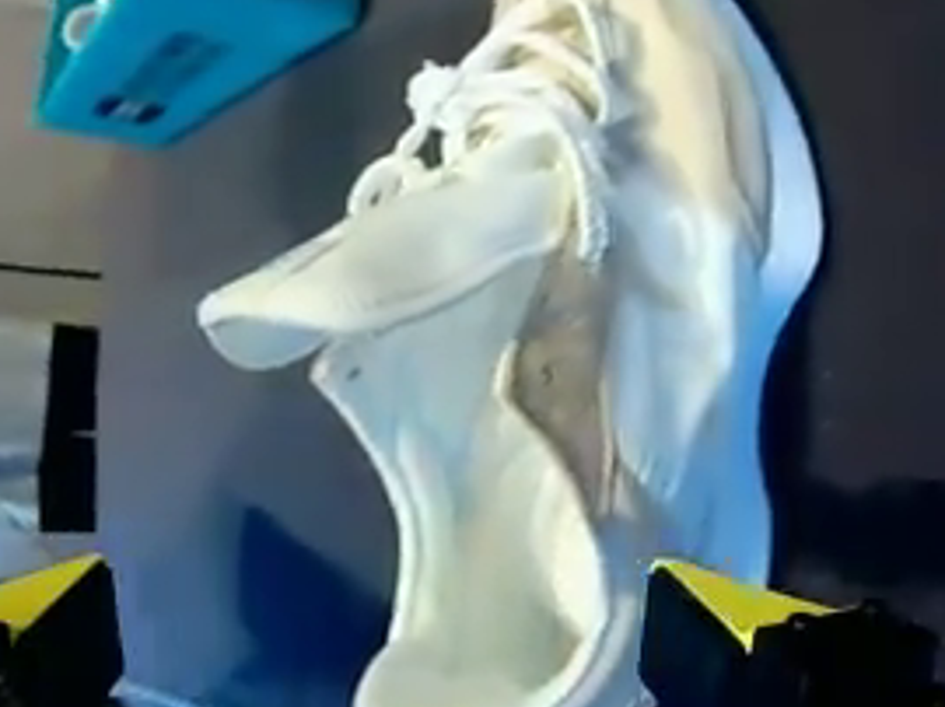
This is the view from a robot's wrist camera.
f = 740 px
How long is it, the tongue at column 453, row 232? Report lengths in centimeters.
My estimate is 9.1 cm.
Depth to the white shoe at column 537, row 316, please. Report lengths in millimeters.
About 160 mm.
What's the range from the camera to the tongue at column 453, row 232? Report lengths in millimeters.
Approximately 158 mm.
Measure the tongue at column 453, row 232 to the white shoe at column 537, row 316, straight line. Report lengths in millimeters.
It's about 26 mm.
